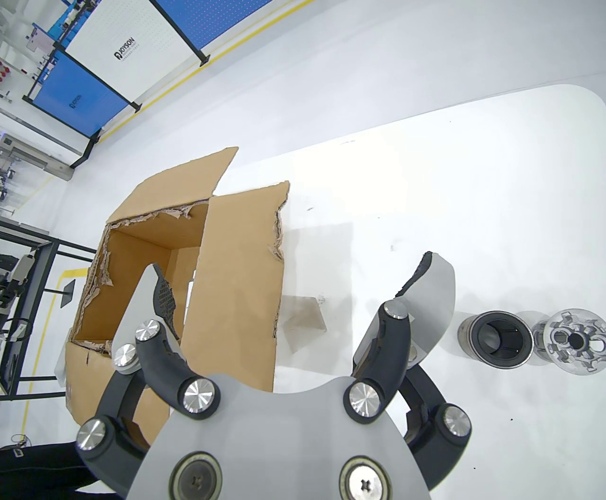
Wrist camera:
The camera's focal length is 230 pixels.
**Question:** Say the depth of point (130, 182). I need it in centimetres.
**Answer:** 240.8 cm

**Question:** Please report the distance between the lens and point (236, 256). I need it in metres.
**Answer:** 0.256 m

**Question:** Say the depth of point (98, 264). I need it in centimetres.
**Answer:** 42.7 cm

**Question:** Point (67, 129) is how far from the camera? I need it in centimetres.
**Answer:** 340.4 cm

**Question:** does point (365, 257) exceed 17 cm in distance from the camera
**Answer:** yes

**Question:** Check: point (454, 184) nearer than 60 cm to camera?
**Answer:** yes

